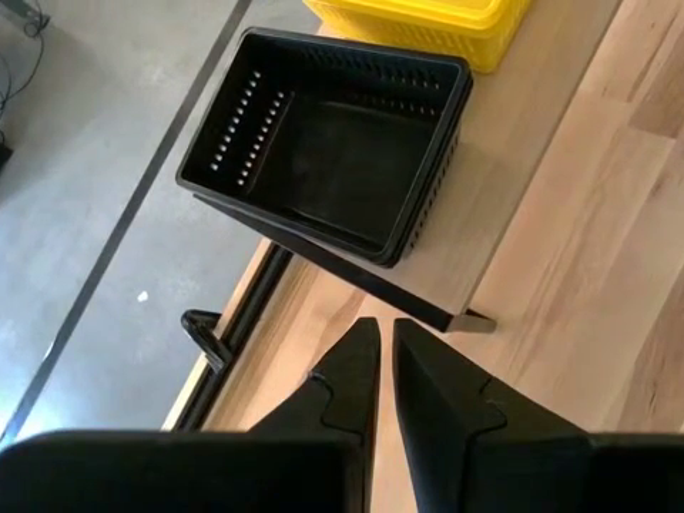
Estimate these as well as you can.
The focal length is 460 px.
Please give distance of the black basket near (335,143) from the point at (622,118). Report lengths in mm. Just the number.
260

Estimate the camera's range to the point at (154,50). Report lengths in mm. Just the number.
2052

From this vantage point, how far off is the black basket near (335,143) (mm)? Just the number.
336

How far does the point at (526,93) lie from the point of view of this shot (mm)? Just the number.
282

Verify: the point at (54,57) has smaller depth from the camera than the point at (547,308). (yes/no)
no

